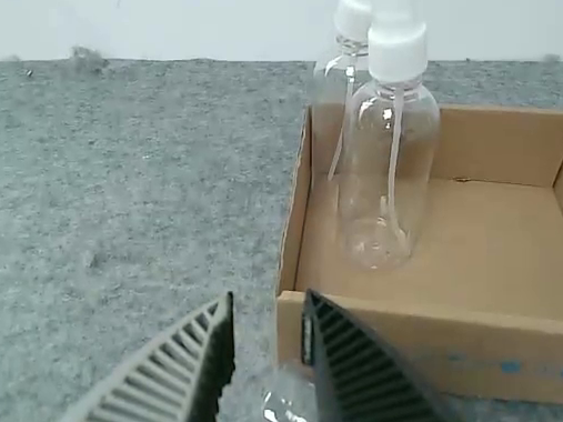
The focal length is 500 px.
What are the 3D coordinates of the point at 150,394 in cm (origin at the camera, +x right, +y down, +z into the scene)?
(-2.4, 3.3, 9.1)

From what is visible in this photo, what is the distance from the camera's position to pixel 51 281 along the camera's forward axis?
0.918 feet

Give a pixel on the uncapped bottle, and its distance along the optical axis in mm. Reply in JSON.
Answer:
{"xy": [291, 413], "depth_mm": 218}

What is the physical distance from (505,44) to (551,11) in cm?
4.2

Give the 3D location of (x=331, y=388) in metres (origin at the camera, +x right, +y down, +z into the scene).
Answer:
(0.009, 0.032, 0.091)

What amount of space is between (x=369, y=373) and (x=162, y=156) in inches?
11.68

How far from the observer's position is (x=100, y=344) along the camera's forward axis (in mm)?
249

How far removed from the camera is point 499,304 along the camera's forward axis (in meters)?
0.27

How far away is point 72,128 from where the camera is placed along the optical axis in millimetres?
393

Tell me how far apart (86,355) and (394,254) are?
171mm

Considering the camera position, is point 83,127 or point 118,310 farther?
point 83,127

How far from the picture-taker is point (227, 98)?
0.41 metres

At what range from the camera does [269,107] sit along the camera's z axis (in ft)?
1.33

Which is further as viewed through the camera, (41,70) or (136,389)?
(41,70)

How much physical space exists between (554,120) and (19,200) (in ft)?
1.11

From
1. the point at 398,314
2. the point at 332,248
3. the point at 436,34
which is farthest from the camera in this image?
the point at 436,34

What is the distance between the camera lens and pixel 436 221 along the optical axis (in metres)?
0.31

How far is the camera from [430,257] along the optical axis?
11.55 inches
